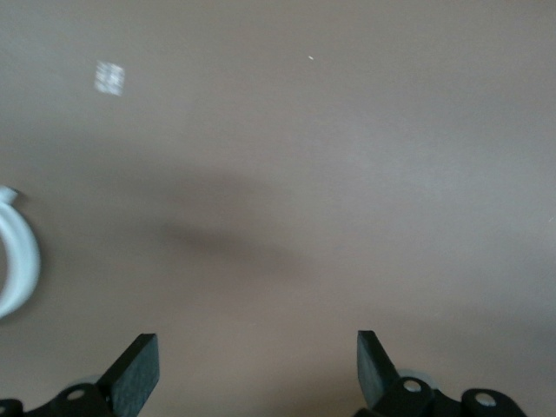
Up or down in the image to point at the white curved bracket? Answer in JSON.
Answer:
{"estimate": "up"}
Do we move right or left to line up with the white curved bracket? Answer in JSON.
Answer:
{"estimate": "left"}
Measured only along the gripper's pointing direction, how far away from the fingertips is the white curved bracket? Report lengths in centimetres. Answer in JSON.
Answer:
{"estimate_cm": 21}
